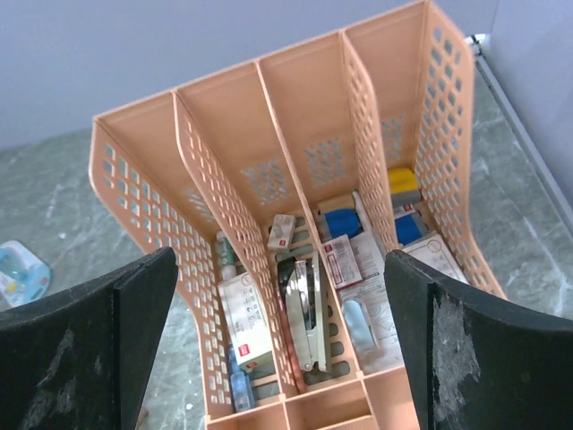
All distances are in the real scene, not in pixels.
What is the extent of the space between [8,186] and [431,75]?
835 mm

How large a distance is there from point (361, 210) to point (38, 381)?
468mm

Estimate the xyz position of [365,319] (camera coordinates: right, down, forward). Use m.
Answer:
(0.082, 0.121, 0.397)

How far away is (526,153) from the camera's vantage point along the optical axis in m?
0.537

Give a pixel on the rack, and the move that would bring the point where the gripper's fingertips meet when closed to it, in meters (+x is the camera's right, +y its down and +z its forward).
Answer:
(269, 178), offset (-0.029, -0.061, 0.311)

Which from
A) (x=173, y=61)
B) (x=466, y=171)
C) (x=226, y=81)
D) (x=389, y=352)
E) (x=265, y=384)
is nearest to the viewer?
(x=226, y=81)

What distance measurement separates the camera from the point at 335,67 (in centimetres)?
34.0

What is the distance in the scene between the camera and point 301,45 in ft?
1.031

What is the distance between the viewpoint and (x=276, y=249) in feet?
1.656

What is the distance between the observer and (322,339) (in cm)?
41.2

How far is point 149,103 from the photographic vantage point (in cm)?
32.2

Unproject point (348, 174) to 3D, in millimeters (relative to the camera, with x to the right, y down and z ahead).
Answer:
(77, -53, 490)

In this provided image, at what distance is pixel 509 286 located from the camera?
435 millimetres

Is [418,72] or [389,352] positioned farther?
[389,352]

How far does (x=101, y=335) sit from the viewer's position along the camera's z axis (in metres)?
0.087

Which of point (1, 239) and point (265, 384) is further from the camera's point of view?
point (1, 239)

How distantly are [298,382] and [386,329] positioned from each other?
0.120 metres

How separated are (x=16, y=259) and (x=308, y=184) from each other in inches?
21.50
